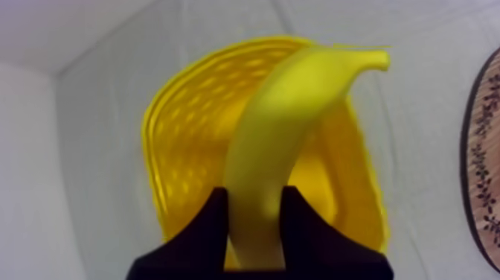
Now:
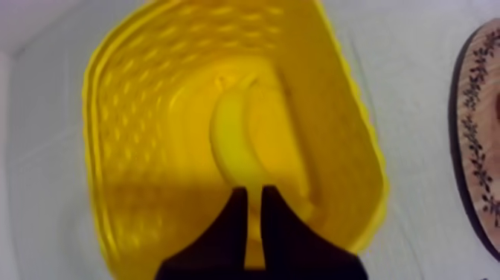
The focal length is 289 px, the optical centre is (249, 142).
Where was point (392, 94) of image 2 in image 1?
[410, 122]
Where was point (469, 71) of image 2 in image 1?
[483, 99]
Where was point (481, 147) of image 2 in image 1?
[487, 173]
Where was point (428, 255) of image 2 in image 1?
[432, 263]
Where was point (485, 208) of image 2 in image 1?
[486, 227]
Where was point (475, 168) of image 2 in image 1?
[479, 192]
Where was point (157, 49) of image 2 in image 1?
[200, 97]
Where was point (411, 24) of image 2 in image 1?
[432, 51]
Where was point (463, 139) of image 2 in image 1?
[471, 166]
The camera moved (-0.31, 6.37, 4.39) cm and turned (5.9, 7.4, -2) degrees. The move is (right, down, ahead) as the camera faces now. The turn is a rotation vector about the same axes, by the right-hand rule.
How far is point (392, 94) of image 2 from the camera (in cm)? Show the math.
Match in image 1: (410, 122)
Lens distortion: too large to triangulate
Depth by eye ≈ 26.6 cm
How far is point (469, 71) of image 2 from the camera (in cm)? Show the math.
Match in image 1: (483, 99)
Lens distortion: too large to triangulate
Depth by eye ≈ 23.5 cm
